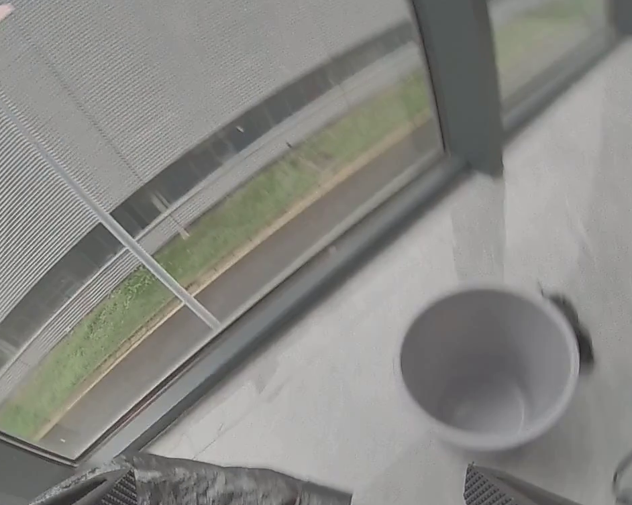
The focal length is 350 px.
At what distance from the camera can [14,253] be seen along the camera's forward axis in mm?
502

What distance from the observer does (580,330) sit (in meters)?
0.555

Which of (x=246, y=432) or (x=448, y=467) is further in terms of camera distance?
(x=246, y=432)

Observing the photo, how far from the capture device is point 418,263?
808 mm

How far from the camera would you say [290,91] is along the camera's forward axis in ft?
2.298

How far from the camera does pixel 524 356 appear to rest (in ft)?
1.598

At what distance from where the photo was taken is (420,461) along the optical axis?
519 millimetres

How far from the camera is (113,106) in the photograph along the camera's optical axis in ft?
1.725

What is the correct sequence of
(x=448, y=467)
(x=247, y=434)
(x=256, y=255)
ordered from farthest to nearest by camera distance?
(x=256, y=255), (x=247, y=434), (x=448, y=467)

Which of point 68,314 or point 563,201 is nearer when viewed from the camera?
point 68,314

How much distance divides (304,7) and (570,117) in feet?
2.982

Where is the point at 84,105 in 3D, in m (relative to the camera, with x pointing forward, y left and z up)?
(0.497, 0.378, 0.256)

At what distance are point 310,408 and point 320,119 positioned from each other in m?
0.620

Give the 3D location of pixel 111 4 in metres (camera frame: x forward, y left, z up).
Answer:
(0.454, 0.319, 0.415)

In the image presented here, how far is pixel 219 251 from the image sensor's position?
0.755m

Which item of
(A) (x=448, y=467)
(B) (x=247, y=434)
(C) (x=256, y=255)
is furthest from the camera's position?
(C) (x=256, y=255)

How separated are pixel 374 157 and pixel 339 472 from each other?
0.731 meters

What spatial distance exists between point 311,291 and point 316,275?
0.040 meters

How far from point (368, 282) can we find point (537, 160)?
1.999ft

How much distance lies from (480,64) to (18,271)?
1049 millimetres

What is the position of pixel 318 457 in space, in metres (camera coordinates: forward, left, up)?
(0.583, -0.008, -0.381)

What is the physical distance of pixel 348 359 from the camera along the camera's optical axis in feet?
2.314

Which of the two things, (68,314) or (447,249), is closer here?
(68,314)
